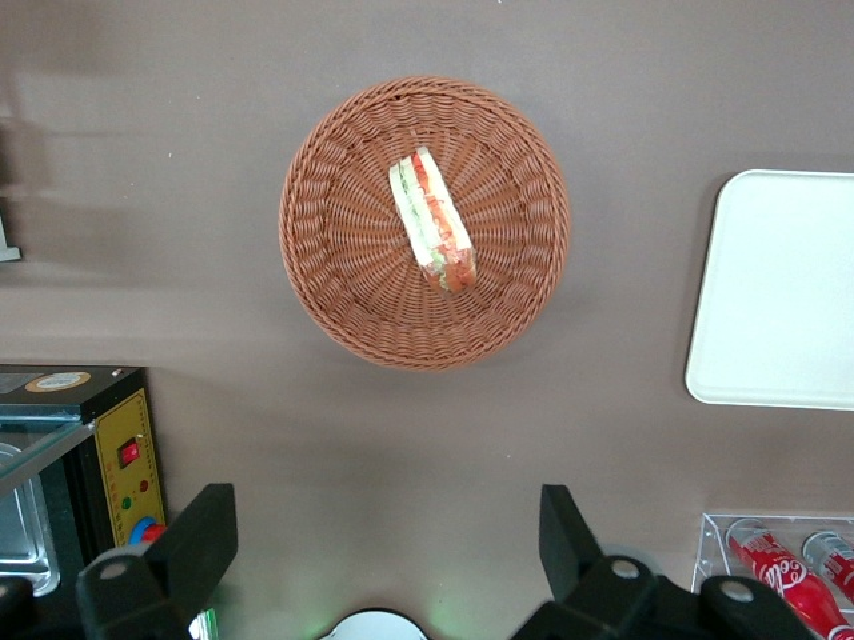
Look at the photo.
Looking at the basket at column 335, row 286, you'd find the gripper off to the right in this shot.
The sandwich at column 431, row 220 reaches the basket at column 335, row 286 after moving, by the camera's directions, 11 cm left, 5 cm down and 10 cm forward.
